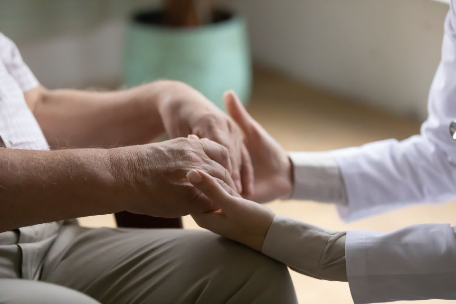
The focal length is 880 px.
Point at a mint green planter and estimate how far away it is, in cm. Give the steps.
Position in the image: (190, 55)
Opposite edges: (126, 46), (250, 64)
Size in the image = √((250 - 126)² + (64 - 46)²) = 125 px
Physical size ≈ 34.0 cm
Distance from the camera = focal length × physical size / size in the image = 880 × 34.0 / 125 = 239.4 cm
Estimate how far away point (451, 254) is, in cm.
116.2
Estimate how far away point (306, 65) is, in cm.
281.6
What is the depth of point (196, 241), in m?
1.199
